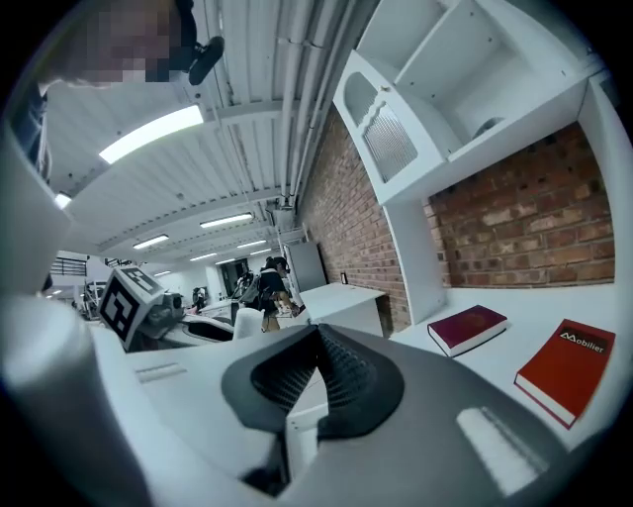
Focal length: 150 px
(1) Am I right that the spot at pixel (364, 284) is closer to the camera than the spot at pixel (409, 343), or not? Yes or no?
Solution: no
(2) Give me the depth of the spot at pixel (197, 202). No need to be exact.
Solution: 8 ft
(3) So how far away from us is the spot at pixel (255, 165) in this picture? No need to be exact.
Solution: 7 ft
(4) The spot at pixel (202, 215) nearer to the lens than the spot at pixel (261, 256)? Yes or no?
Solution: yes
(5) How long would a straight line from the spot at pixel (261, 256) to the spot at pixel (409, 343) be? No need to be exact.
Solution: 14 ft
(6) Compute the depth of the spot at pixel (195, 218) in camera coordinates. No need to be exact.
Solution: 9 ft
